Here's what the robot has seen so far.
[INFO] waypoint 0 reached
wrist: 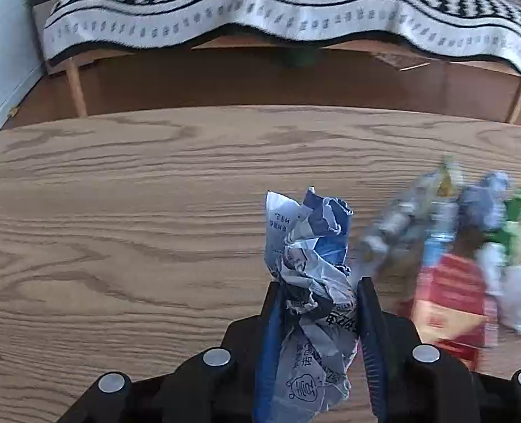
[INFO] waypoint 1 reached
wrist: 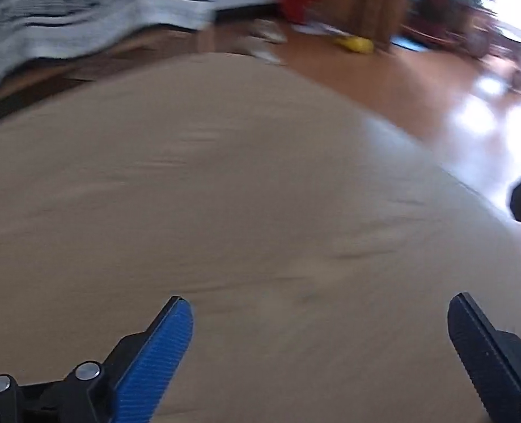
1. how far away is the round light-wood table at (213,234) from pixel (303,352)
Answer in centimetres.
10.1cm.
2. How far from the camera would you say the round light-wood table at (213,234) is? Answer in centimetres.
24.1cm.
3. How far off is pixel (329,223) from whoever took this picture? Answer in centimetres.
25.2cm.
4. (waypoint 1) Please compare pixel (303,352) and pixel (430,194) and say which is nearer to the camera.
Pixel (303,352).
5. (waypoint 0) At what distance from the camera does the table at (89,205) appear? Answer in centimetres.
27.3cm.
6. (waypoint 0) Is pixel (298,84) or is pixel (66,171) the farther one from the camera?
Pixel (298,84).
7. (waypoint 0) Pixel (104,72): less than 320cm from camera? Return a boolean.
True
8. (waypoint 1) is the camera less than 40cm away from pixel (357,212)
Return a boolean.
True
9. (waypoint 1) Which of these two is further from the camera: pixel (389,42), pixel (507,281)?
Pixel (389,42).
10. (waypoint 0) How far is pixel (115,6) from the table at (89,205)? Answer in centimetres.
78.2cm.
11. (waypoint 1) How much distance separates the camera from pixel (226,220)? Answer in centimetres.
25.0cm.
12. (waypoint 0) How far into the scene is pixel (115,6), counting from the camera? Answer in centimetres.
76.7cm.
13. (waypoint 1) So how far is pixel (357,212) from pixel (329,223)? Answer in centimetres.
2.7cm.
